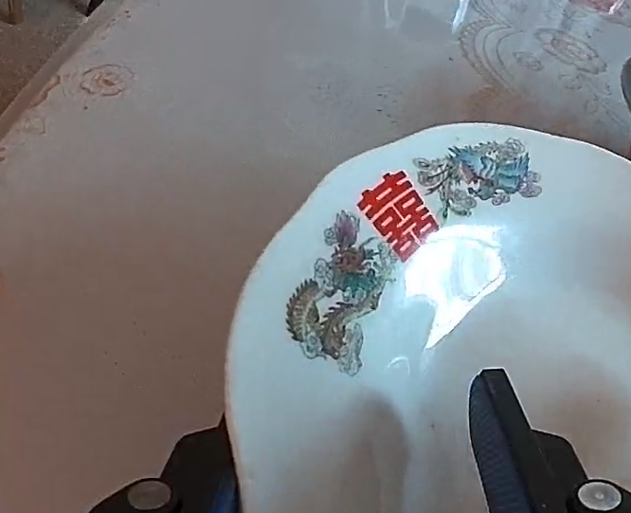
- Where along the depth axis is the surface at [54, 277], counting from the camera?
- 0.182 metres
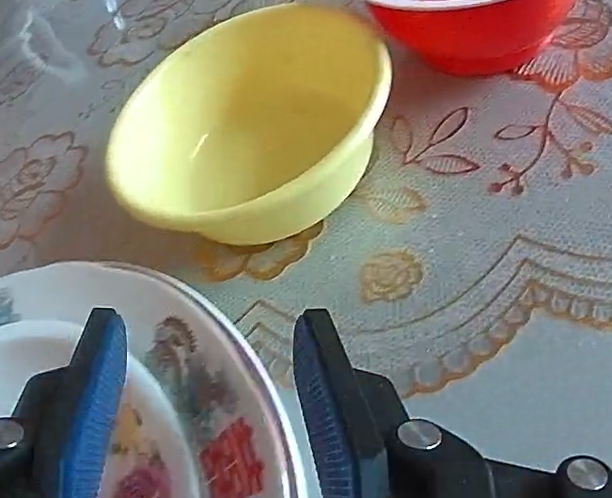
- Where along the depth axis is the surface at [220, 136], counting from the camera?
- 0.251 metres
